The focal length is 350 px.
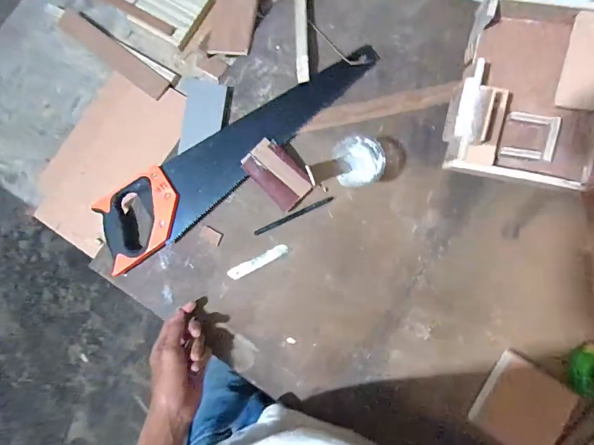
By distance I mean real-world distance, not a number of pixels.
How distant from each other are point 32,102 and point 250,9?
0.433 metres

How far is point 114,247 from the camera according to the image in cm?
54.3

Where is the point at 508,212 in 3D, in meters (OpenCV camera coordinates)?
(0.331, -0.017, 0.549)

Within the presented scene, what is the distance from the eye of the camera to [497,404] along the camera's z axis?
52.7 centimetres

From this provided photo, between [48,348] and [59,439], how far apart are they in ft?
1.152

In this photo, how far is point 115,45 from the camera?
622mm

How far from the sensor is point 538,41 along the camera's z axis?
0.402 m

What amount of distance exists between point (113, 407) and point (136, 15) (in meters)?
1.456

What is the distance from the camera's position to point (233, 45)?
562 millimetres

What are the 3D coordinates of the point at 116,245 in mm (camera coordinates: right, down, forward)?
(-277, 35, 544)

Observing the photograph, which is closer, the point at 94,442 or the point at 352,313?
the point at 352,313

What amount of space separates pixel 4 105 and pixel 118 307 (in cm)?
107.9

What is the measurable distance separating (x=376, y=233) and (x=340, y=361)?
0.669 ft

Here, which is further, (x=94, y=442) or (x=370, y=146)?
(x=94, y=442)

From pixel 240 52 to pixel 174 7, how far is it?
0.608ft

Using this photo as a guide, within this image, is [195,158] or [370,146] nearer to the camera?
[370,146]

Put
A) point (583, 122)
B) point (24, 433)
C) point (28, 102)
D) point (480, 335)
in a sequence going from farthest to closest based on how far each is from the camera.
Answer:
point (24, 433) → point (28, 102) → point (480, 335) → point (583, 122)

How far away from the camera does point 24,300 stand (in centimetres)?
149.1

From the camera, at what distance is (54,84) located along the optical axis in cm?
63.3

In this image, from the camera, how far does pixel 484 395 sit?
20.93 inches

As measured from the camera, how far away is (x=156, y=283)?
566 mm

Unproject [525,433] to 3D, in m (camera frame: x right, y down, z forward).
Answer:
(0.322, 0.296, 0.517)

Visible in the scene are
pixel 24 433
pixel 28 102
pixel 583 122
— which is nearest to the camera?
pixel 583 122
